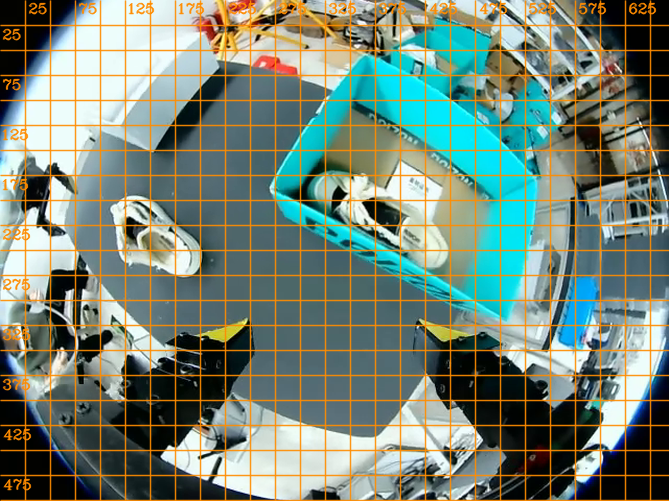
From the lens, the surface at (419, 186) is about 16.3 inches away.
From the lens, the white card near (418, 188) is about 16.3 inches away.
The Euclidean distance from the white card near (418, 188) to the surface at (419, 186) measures 0.2 inches.
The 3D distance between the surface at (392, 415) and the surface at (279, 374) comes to 11.0 inches.
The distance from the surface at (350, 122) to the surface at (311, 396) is 22.2 inches.
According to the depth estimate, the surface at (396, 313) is 15.6 inches from the camera.
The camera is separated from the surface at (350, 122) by 15.8 inches.
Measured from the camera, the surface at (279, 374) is 14.4 inches away.
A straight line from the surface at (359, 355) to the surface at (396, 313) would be 4.3 inches long.
